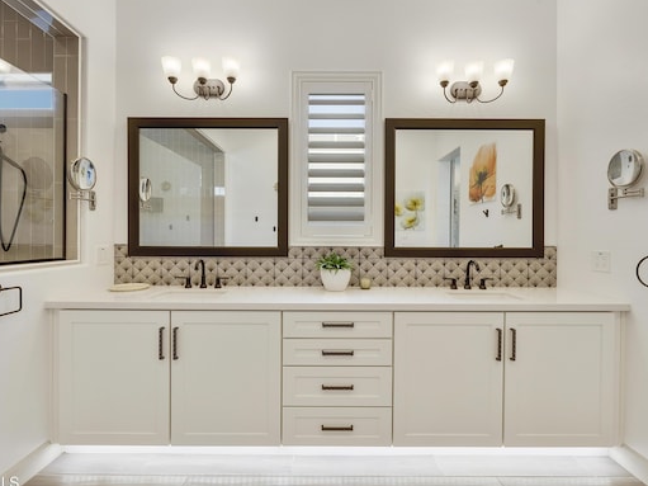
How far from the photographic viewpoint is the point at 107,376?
1.88 metres

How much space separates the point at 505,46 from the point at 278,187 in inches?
69.6

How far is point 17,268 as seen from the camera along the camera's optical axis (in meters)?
1.78

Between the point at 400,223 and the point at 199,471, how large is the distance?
1783 millimetres

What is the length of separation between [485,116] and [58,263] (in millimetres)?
2714

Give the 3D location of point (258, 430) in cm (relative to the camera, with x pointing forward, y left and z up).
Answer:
(187, 33, -94)

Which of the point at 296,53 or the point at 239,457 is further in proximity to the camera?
the point at 296,53

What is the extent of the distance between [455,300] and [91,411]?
1934 mm

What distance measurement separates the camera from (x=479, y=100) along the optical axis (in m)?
2.38

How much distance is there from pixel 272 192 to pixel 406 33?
137cm

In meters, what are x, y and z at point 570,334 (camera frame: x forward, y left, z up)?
(1.82, -1.24, -0.46)

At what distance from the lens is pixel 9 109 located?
2.08 m

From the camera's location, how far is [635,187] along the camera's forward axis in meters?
1.76

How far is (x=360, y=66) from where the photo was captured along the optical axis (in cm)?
240

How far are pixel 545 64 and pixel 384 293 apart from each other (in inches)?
73.3

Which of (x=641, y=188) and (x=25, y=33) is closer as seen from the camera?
(x=641, y=188)

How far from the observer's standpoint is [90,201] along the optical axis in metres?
2.23

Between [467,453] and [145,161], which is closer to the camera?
[467,453]

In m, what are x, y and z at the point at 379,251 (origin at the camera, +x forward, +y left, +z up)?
(2.43, -0.37, -0.06)

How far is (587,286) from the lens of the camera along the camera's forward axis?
212 centimetres

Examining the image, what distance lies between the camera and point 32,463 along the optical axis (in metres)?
1.84
